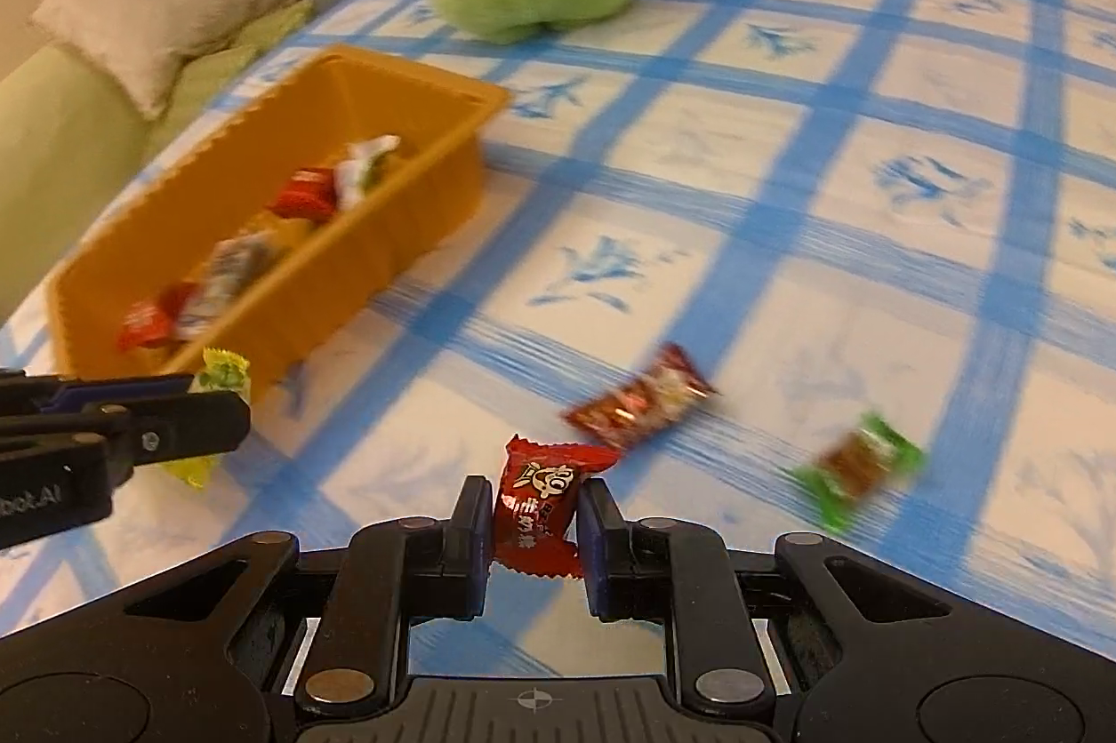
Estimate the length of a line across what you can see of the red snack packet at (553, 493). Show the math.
True span ≈ 3.0 cm
Endpoints: (537, 574), (564, 443)
Span in the image = √((564 − 537)² + (574 − 443)²) = 134 px
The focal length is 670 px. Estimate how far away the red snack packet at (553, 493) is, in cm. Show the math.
Depth = focal length × true span ÷ span in the image = 670 × 3.0 ÷ 134 = 15.0 cm
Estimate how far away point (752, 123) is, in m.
0.334
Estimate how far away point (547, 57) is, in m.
0.446
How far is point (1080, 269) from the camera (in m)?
0.215
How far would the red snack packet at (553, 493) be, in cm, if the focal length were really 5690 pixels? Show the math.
Depth = focal length × true span ÷ span in the image = 5690 × 3.0 ÷ 134 = 127.4 cm
